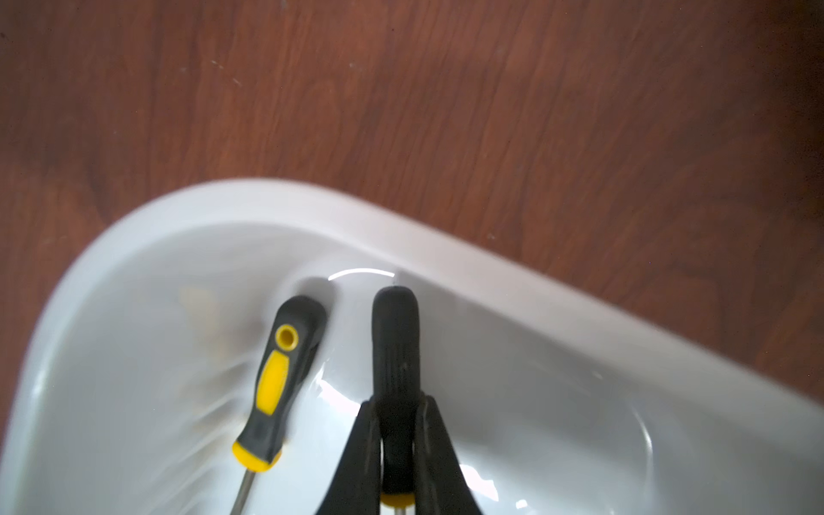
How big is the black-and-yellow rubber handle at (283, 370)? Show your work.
Real size ~ 6.2 cm
Opposite edges: (250, 470), (308, 297)
Apparent size = sqrt((308 - 250)**2 + (470 - 297)**2) = 182 px
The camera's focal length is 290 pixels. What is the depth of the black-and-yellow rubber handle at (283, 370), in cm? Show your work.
Depth = focal length * real size / apparent size = 290 * 6.2 / 182 = 9.9 cm
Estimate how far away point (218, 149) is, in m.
0.109
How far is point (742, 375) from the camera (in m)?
0.085
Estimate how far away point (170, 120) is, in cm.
11.2
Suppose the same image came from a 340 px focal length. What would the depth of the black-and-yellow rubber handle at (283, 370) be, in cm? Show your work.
Depth = focal length * real size / apparent size = 340 * 6.2 / 182 = 11.6 cm
